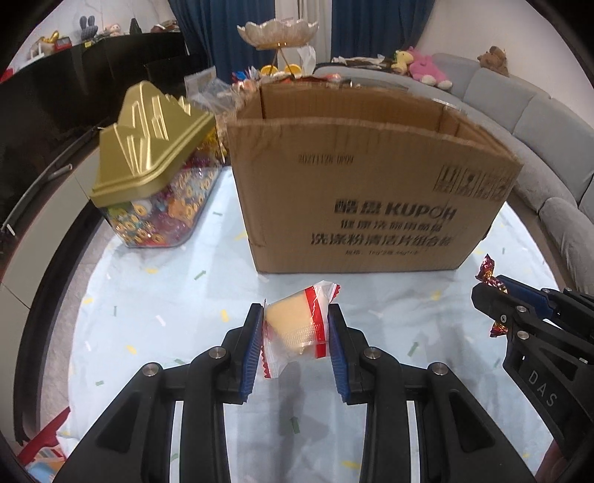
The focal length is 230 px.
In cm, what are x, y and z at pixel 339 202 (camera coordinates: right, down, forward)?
(3.1, -3.4, 15.1)

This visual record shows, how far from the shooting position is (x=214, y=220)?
27.9 cm

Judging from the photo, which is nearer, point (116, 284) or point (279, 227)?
point (279, 227)

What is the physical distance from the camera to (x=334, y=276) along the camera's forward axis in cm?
22.1

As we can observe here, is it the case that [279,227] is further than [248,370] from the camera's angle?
Yes

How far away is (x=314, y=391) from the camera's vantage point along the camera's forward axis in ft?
0.507

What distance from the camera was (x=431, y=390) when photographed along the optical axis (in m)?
0.053

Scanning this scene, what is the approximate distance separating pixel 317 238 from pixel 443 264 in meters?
0.147

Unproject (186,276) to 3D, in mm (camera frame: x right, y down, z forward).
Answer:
(-116, 26, 226)

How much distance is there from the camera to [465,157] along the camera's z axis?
0.111 metres

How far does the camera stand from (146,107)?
0.184m

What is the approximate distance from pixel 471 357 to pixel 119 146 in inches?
16.05

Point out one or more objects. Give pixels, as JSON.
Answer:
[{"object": "clear-wrapped yellow cake", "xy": [297, 323]}]

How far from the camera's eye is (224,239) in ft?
0.848

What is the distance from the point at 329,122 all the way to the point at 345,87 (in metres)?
0.148

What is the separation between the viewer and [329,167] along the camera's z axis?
0.130 meters

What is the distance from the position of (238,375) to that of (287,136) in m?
0.116

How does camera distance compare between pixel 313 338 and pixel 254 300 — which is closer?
pixel 313 338
